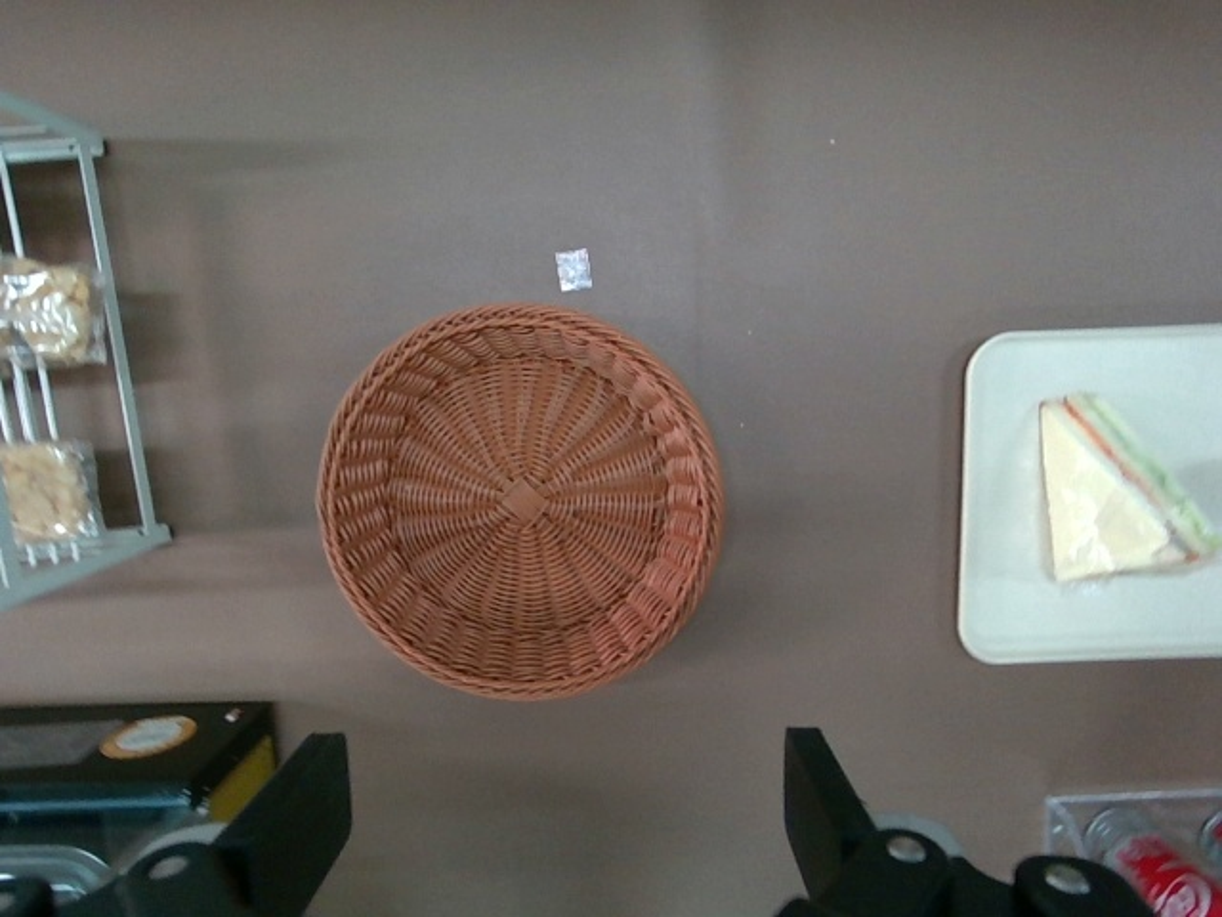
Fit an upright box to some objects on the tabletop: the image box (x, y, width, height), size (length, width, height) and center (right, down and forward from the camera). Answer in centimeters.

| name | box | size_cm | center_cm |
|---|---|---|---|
| brown wicker basket | [319, 304, 405, 395] | [28.4, 28.2, 5.9] | [-6.6, 3.3, 56.6] |

